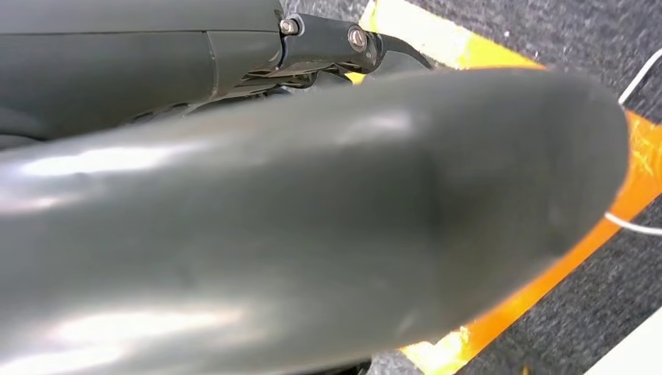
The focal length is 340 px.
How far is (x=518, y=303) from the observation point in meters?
0.15
